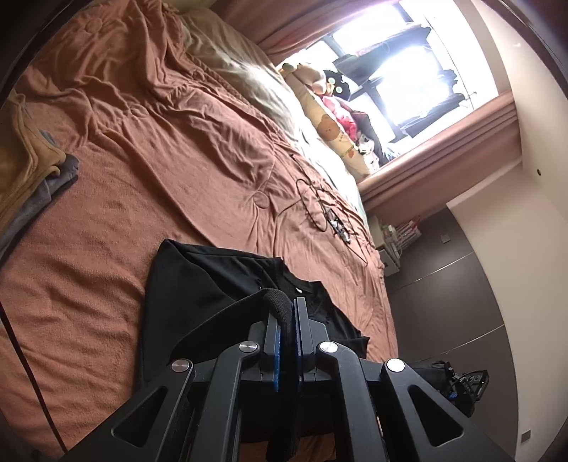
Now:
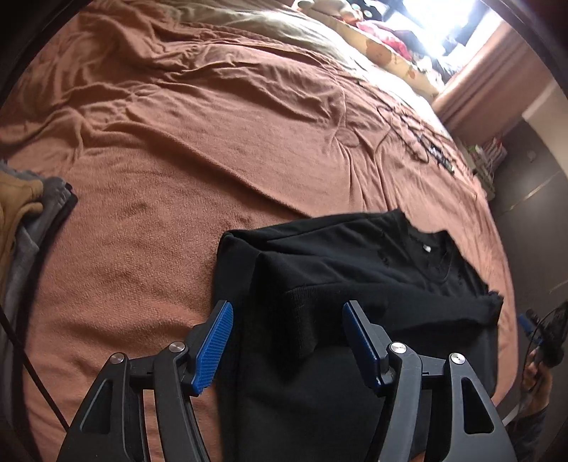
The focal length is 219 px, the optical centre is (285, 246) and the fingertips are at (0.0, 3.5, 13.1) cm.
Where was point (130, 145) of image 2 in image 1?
[119, 156]
